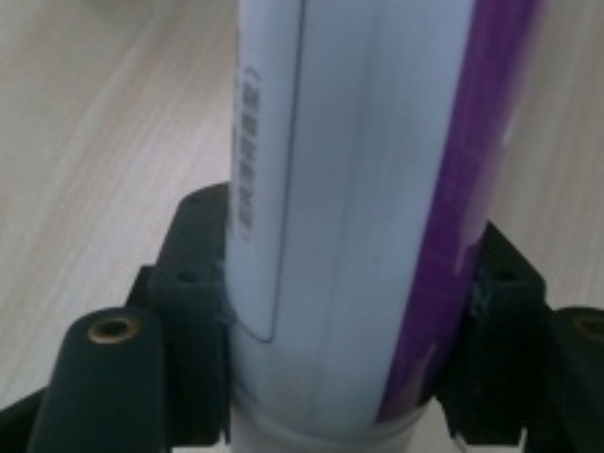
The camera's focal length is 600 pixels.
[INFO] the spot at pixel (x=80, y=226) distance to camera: 157 mm.
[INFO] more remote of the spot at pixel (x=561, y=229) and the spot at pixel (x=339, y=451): The spot at pixel (x=561, y=229).
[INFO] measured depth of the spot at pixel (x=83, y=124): 165 mm.
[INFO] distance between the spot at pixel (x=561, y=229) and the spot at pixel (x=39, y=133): 145 mm.
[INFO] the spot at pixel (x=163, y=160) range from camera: 163 mm.
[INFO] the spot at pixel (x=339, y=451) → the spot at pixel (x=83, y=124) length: 123 mm.
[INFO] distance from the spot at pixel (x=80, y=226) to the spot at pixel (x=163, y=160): 28 mm.
